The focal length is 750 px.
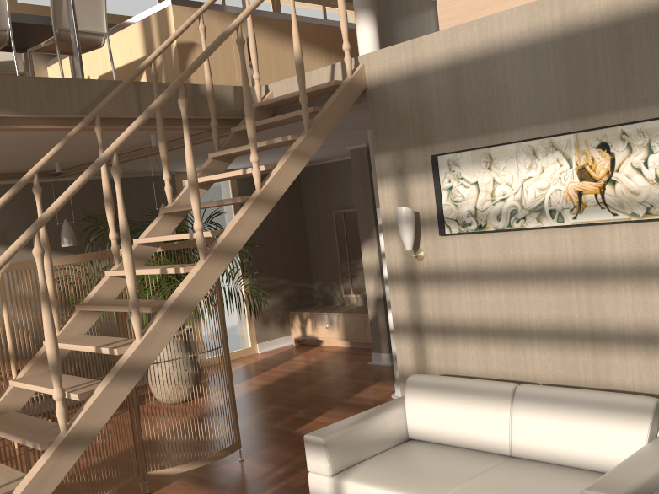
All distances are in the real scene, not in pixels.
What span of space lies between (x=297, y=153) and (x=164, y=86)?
1232 millimetres

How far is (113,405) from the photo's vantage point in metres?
3.55

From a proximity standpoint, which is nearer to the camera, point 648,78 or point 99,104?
point 648,78

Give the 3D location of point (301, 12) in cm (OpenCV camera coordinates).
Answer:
(-39, -328, 1053)

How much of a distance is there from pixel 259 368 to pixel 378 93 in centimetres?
480

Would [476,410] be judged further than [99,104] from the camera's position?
No

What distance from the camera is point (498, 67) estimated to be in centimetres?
410

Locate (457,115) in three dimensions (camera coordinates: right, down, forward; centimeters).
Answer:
(74, -77, 434)

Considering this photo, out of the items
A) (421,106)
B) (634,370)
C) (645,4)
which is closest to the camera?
(645,4)

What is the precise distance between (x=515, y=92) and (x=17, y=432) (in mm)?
3075

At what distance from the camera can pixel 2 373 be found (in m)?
4.30

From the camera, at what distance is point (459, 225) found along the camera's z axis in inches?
173

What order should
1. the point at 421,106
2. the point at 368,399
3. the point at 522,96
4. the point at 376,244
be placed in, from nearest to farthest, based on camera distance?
1. the point at 522,96
2. the point at 421,106
3. the point at 368,399
4. the point at 376,244

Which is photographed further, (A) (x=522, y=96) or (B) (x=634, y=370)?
(A) (x=522, y=96)

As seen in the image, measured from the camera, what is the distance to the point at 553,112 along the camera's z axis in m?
3.89

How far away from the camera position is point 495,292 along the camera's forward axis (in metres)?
4.28

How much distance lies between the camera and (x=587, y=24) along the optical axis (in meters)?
3.69

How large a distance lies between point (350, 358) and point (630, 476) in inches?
235

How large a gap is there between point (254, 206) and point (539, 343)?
5.76ft

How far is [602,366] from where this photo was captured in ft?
12.6

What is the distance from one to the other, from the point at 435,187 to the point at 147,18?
3.46 m

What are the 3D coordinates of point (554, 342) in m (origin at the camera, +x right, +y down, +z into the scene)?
(1.23, 0.52, 4.03)

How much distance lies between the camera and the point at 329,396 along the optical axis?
7028 mm
